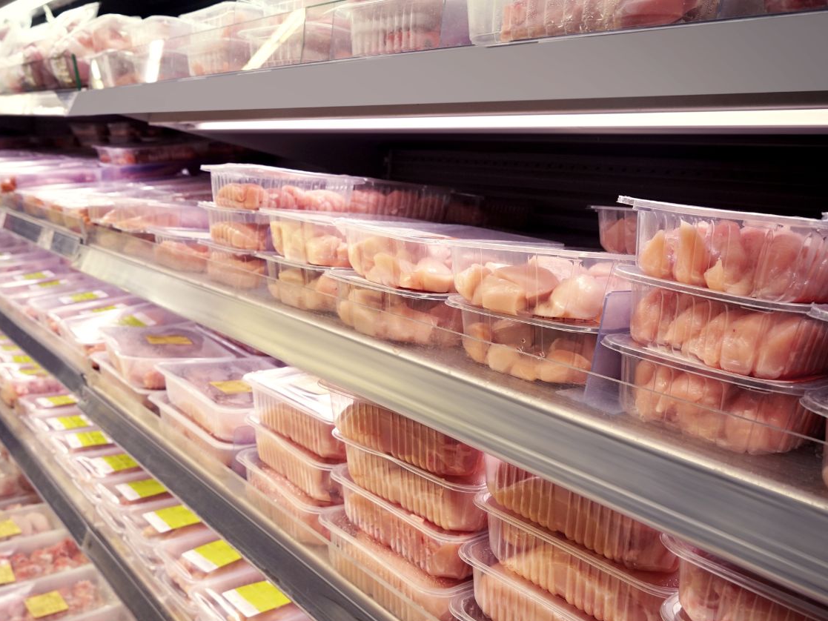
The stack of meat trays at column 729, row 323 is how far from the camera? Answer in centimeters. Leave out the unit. 71.1
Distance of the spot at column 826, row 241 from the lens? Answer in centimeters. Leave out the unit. 69.5
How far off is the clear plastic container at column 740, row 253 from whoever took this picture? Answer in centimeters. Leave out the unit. 70.9
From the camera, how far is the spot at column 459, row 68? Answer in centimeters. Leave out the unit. 80.5
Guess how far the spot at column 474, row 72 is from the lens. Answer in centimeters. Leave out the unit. 79.5
